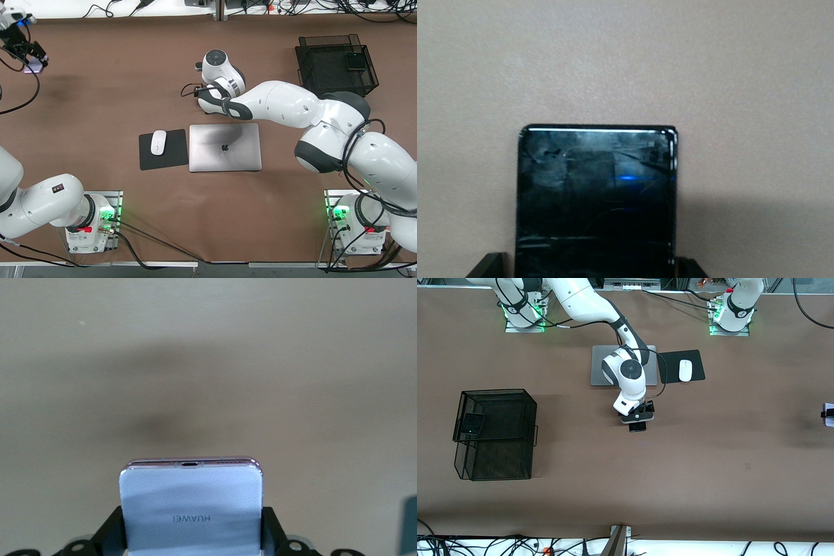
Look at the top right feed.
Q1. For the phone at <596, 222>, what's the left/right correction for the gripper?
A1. Right 0.1 in

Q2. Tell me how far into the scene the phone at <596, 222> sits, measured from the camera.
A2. 5.3 in

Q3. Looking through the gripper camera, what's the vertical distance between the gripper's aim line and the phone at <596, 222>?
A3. Up 1.3 in

